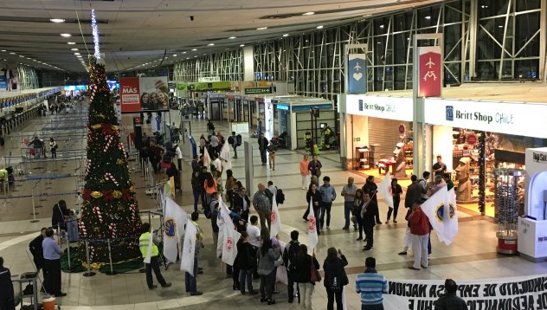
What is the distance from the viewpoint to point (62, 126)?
37.8 m

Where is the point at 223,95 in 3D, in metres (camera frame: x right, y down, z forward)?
(-3.99, -4.73, 49.19)

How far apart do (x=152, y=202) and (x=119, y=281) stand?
8017 millimetres

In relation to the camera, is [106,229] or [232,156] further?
[232,156]

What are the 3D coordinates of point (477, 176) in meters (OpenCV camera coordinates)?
(5.79, 0.61, 17.86)

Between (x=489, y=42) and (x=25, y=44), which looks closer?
(x=489, y=42)

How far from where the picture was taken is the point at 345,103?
24.9 metres

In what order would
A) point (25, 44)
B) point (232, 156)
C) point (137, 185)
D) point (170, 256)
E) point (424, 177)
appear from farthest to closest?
point (25, 44), point (232, 156), point (137, 185), point (424, 177), point (170, 256)

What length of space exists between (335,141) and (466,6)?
949 cm

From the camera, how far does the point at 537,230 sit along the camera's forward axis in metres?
12.1

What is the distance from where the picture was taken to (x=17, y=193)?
2245cm

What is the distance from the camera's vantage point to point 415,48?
18.4 m

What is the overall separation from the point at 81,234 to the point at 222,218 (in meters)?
3.52

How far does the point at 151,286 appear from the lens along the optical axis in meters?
11.3

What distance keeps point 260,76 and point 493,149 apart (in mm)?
39395

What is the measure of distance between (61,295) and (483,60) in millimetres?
19254

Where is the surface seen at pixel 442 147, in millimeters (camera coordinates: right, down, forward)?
(4989, -210, 18502)

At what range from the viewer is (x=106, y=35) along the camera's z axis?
1228 inches

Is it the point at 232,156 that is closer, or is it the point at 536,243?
the point at 536,243

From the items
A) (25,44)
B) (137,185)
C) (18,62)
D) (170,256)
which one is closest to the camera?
(170,256)

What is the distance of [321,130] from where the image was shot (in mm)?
32233

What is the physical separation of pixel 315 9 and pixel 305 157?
631 centimetres

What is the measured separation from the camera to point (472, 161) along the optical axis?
18.1 meters
